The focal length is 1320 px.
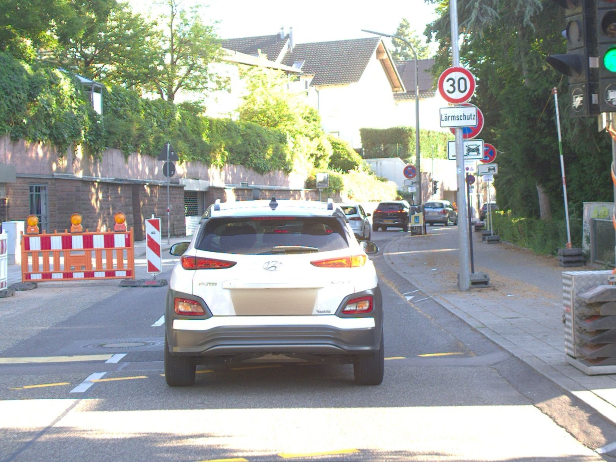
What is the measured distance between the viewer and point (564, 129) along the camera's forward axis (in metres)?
28.9

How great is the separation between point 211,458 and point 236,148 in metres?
61.7

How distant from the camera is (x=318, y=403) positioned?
10227 millimetres

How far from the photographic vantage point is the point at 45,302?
21.9 metres

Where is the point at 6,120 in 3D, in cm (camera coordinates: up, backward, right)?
(324, -3875, -886)

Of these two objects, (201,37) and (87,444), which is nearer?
(87,444)

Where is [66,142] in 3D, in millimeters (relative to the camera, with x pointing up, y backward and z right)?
(2870, -43153, -7931)

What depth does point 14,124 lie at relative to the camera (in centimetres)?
3918

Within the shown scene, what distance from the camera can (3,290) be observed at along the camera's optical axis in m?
22.2

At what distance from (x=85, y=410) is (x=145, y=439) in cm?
155

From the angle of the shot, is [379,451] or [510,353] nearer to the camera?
[379,451]

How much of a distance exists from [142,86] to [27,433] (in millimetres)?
51185

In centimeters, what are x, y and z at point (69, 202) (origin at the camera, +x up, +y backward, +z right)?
(92, -4321, -783)

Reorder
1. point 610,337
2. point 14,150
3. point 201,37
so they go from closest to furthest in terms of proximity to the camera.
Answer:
1. point 610,337
2. point 14,150
3. point 201,37

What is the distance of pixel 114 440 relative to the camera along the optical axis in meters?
8.80

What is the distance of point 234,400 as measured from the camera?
34.6ft

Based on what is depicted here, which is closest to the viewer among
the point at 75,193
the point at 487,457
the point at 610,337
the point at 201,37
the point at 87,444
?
the point at 487,457

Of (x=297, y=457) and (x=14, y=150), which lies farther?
(x=14, y=150)

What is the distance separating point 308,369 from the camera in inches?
416

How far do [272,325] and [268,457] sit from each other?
204 cm

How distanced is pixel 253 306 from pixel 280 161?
6804 centimetres

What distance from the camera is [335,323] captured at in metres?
10.1

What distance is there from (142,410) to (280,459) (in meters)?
2.18
